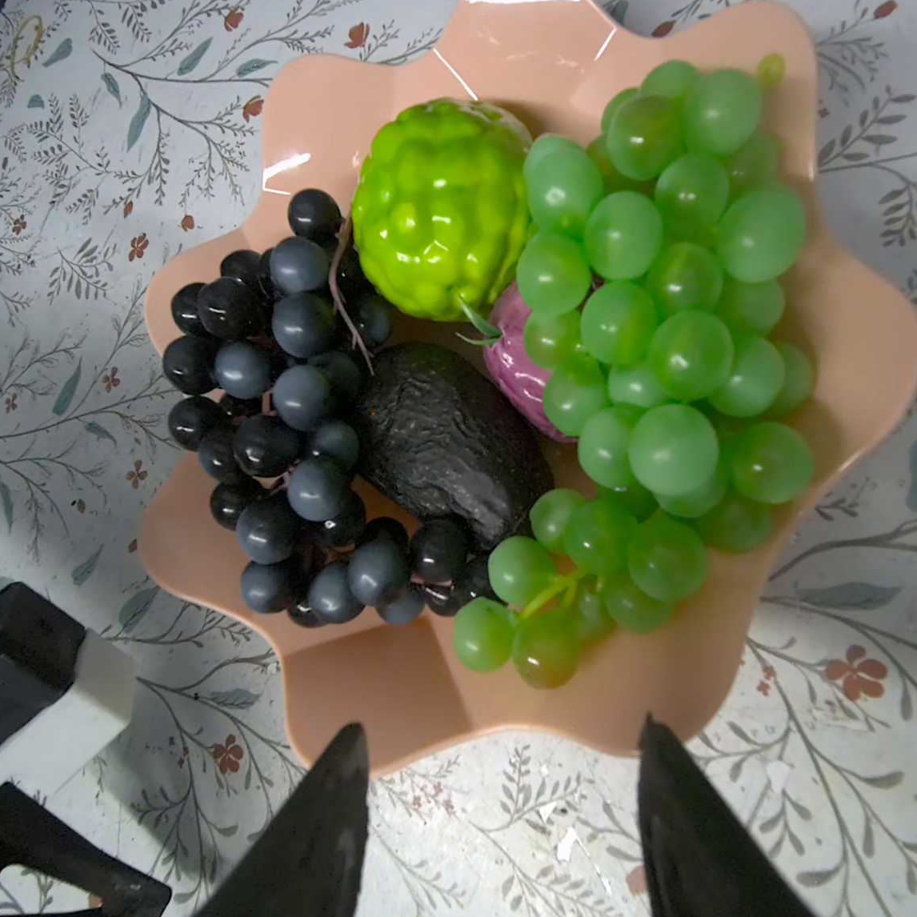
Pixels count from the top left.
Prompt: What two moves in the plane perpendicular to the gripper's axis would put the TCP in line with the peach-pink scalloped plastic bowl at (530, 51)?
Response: right by 12 millimeters and up by 120 millimeters

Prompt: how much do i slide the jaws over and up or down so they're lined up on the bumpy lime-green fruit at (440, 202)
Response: left by 18 millimeters and up by 76 millimeters

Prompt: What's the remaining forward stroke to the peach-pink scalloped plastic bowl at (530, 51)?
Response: around 177 millimeters

